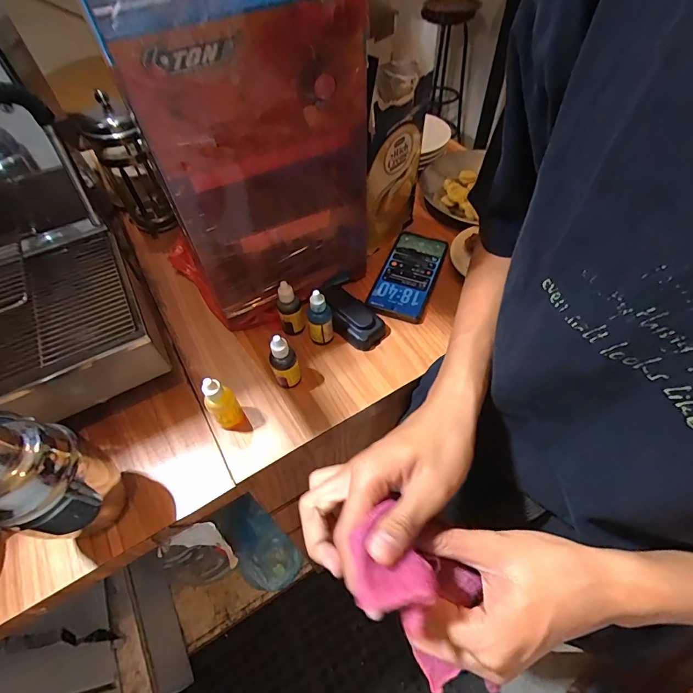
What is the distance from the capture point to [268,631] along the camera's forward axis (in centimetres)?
114.5

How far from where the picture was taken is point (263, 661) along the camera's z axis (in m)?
1.083

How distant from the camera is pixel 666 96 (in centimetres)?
16.5

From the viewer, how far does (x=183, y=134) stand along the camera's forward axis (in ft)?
1.037

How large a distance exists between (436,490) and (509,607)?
0.243 feet

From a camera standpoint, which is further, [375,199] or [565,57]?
[375,199]

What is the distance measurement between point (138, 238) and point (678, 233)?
2.229 ft

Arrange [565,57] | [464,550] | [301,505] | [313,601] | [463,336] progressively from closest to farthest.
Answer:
1. [565,57]
2. [464,550]
3. [301,505]
4. [463,336]
5. [313,601]

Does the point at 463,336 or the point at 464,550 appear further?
the point at 463,336

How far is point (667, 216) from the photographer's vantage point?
17.3 cm

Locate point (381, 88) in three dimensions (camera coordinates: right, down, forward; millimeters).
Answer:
(44, -320, 486)

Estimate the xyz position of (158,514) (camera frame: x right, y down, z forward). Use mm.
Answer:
(-189, 169, 394)

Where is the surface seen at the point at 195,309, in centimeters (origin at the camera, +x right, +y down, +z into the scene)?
(-21.6, -5.3, 55.9)

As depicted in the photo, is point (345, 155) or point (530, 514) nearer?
point (530, 514)

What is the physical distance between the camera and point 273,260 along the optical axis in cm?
46.7

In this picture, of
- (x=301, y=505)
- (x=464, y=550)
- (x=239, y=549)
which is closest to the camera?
(x=464, y=550)

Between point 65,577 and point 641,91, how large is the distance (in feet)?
1.797

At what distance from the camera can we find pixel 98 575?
1.232 feet

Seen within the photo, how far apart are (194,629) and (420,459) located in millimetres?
1211

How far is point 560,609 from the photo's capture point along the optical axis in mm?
225

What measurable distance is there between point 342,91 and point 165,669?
4.507ft

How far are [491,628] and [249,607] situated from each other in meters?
1.157

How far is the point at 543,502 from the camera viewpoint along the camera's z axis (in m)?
0.325
